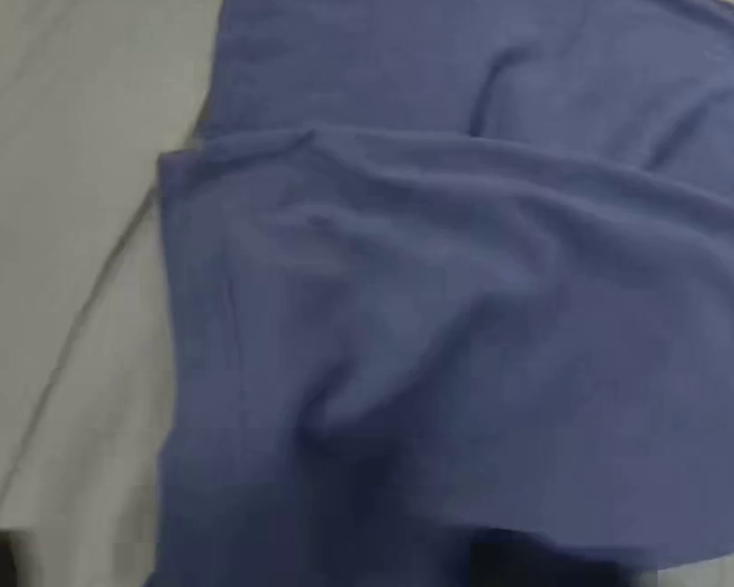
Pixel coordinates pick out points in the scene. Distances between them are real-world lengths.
Prompt: Give me the direct distance from the spot at pixel (181, 14) to the spot at pixel (356, 130).
Response: roughly 0.095 metres

Prompt: Which one is more in the foreground, the spot at pixel (29, 251) or the spot at pixel (181, 14)?
Response: the spot at pixel (29, 251)

Prompt: What is the depth value of the spot at pixel (427, 374)?
Response: roughly 0.178 metres

Prompt: Which of the spot at pixel (339, 422) and the spot at pixel (356, 130) is at the greater distance from the camera?
Response: the spot at pixel (356, 130)

Prompt: The spot at pixel (616, 362) is less than 0.4 metres from camera, true?
Response: yep

Prompt: How far does the camera sit from the spot at pixel (425, 444)?
Response: roughly 0.170 metres

